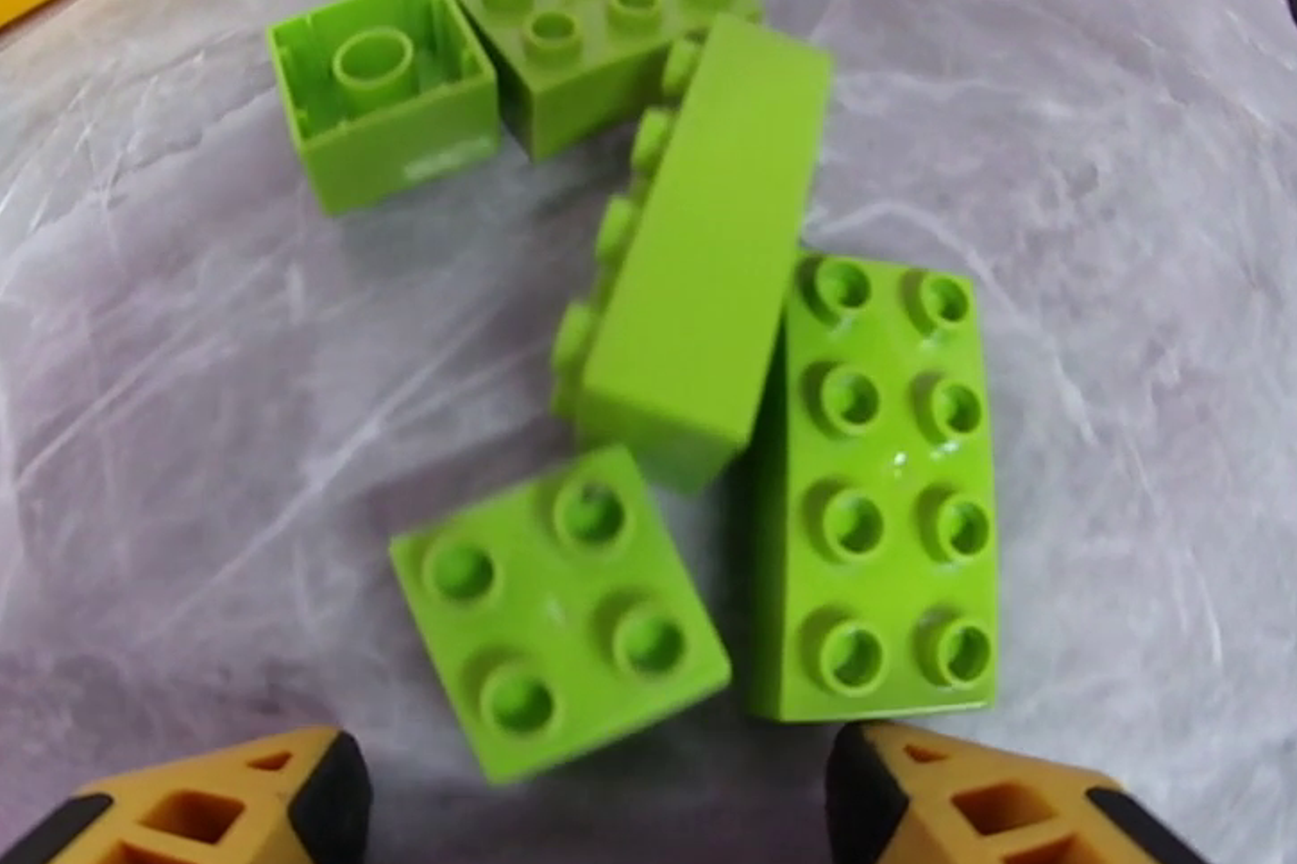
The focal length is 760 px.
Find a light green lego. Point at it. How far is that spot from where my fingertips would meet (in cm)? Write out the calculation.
Where the fingertips would meet: pixel (619, 761), depth ≈ 9.0 cm
Light green lego: pixel (566, 626), depth ≈ 8.3 cm
Forward = object depth - fingertip depth = 8.3 - 9.0 = -0.7 cm
Right of the fingertips ≈ -0.6 cm
Down from the fingertips ≈ -2.2 cm
Total distance = √(forward² + right² + down²) = √((-0.7)² + (-0.6)² + (-2.2)²) = 2.4 cm
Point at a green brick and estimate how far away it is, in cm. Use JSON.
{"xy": [387, 76], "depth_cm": 10.5}
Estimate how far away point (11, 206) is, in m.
0.12
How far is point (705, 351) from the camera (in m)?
0.08
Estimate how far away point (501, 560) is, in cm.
8.2
